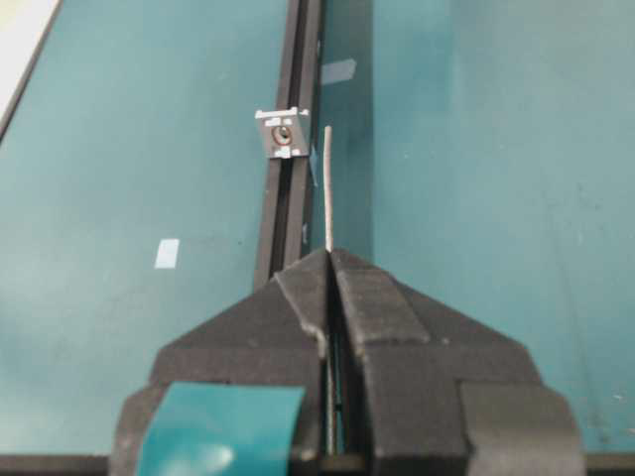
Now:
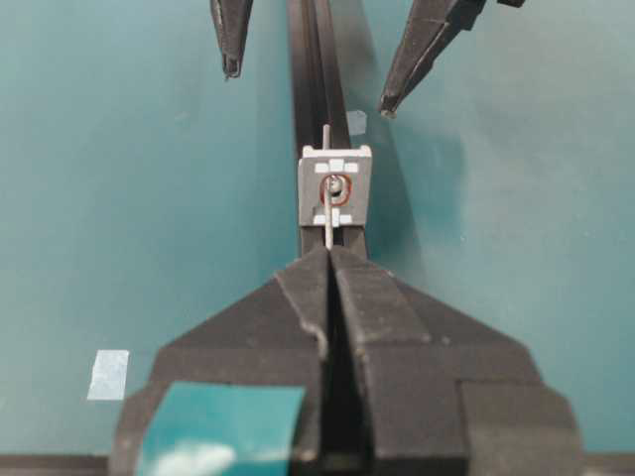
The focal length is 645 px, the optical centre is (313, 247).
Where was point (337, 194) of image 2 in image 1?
[286, 137]
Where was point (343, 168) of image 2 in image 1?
[282, 122]
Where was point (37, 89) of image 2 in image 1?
[131, 68]
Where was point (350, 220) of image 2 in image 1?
[298, 153]
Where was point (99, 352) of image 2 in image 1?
[162, 241]
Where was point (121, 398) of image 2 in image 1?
[172, 266]
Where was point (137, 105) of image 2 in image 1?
[196, 75]
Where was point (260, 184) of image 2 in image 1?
hidden
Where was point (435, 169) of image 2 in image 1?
[398, 108]
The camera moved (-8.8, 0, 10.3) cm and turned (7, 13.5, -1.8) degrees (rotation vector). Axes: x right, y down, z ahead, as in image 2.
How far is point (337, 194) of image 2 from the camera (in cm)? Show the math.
Same point in image 1: (286, 137)
Lens distortion: small
Without the rotation = (286, 137) rotated by (-7, -13.5, 1.8) degrees = (133, 211)
Parallax in x = 133 - 337 = -204 px
Pixels from centre = 133 - 313 = -180 px
Depth = (focal length * move right - pixels from centre * move ahead) / parallax = (645 * (-8.8) - (-180) * 10.3) / (-204) = (-5676 - (-1854)) / (-204) = -3822 / (-204) = 18.7 cm
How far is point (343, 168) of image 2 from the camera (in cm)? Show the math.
Same point in image 1: (282, 122)
Lens distortion: small
Without the rotation = (282, 122) rotated by (-7, -13.5, 1.8) degrees = (130, 196)
Parallax in x = 130 - 343 = -213 px
Pixels from centre = 130 - 313 = -183 px
Depth = (focal length * move right - pixels from centre * move ahead) / parallax = (645 * (-8.8) - (-183) * 10.3) / (-213) = (-5676 - (-1884.9)) / (-213) = -3791.1 / (-213) = 17.8 cm
